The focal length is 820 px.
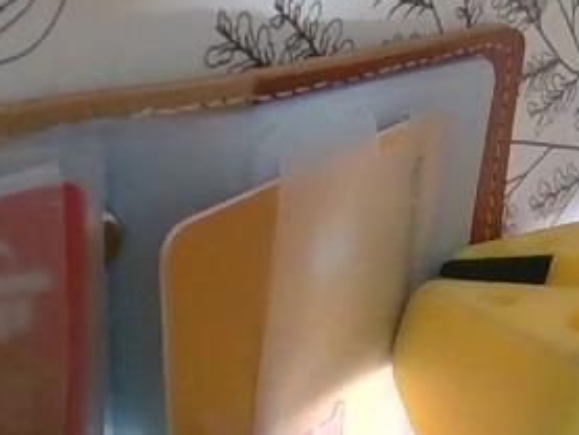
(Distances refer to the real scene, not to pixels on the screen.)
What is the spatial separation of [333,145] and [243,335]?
25mm

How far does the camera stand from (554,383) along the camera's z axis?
87 millimetres

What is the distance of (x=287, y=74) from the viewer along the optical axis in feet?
0.32

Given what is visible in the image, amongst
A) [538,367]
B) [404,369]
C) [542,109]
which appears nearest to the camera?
[538,367]

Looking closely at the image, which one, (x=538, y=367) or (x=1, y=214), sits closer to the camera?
(x=1, y=214)

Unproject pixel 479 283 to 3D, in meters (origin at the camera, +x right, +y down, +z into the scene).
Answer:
(0.025, 0.009, 0.113)

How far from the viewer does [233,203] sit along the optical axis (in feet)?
0.27

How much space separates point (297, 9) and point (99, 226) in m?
0.04

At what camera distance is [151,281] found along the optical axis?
3.28 inches

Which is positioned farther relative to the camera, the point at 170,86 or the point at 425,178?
the point at 425,178

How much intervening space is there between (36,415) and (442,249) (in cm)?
7.1

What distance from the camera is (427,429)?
11.1cm

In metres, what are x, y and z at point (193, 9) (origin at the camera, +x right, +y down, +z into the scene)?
(-0.010, -0.022, 0.087)

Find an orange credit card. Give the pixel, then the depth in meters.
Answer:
(224, 350), 0.089 meters

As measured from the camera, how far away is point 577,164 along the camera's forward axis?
0.16m

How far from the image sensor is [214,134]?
0.09m

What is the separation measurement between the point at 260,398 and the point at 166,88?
3.8 cm

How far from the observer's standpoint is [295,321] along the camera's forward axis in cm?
9.8
